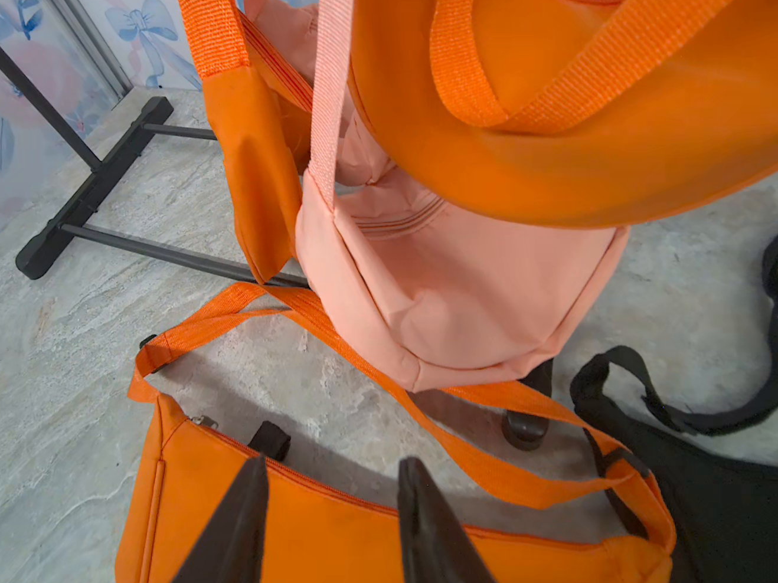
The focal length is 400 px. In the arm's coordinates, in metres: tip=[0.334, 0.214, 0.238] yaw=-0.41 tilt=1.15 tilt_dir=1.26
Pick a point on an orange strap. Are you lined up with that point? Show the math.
Orange strap: at (511, 482)
Where the gripper would land if it went straight down: (408, 555)
Error right in the image ≈ 0.070 m
Error up in the image ≈ 0.033 m
Image right, in the arm's axes = (cos(yaw), sin(yaw)) = (cos(-0.41), sin(-0.41)) = (0.917, -0.399)
Image up, in the arm's axes = (-sin(yaw), cos(yaw)) = (0.399, 0.917)
Move = error right × image right + error up × image up = 0.070 × (0.917, -0.399) + 0.033 × (0.399, 0.917) = (0.077, 0.002) m
Goal = tip + move = (0.334, 0.214) + (0.077, 0.002) = (0.411, 0.216) m
Distance to move = √(0.077² + 0.002²) = 0.077 m
Lined up (within 0.02 m)? 0.077 ≥ 0.02, so no
